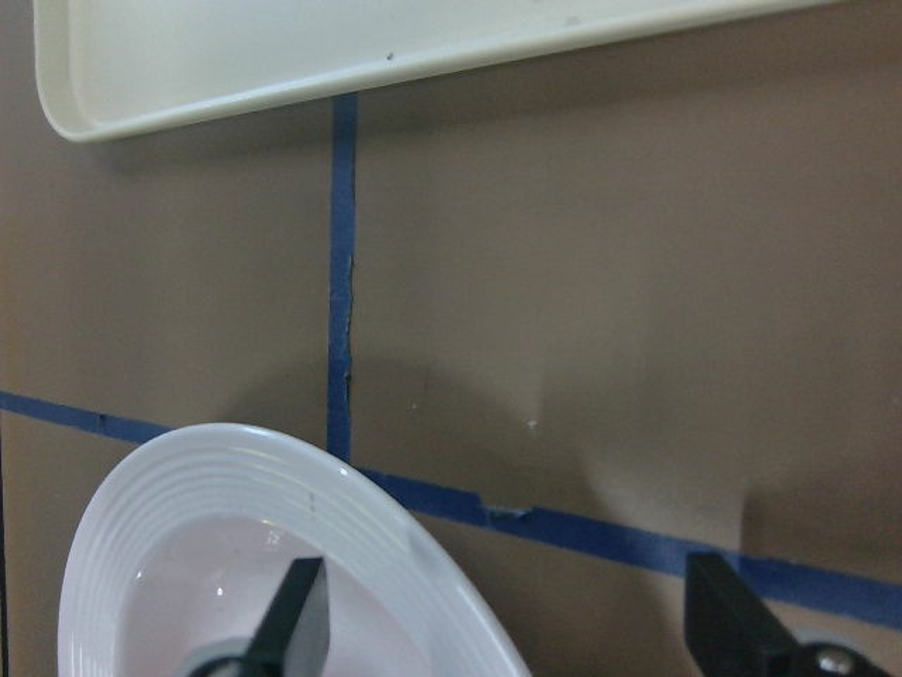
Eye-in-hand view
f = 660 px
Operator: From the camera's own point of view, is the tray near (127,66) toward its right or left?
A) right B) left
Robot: B)
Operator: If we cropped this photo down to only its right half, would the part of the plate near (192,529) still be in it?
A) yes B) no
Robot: B)
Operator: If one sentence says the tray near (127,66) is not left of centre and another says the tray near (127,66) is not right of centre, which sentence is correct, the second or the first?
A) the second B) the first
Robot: A)
